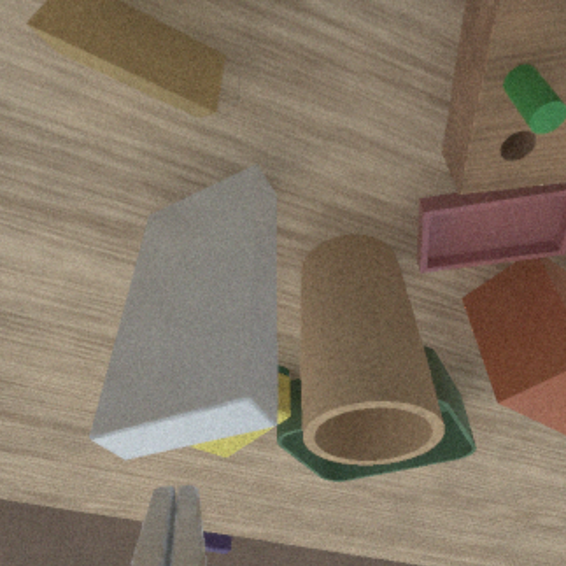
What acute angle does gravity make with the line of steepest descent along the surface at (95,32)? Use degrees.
Around 0 degrees
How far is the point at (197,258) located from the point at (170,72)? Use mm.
Around 71 millimetres
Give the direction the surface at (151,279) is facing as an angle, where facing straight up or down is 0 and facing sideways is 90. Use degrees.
Around 90 degrees
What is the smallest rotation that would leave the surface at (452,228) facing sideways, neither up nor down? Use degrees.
Around 90 degrees
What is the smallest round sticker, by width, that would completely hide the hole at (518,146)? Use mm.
Around 12 millimetres
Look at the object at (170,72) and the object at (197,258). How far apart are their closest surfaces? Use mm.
Around 31 millimetres
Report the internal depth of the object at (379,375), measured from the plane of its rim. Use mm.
Around 100 millimetres
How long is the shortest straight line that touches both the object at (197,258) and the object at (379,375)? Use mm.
Around 38 millimetres
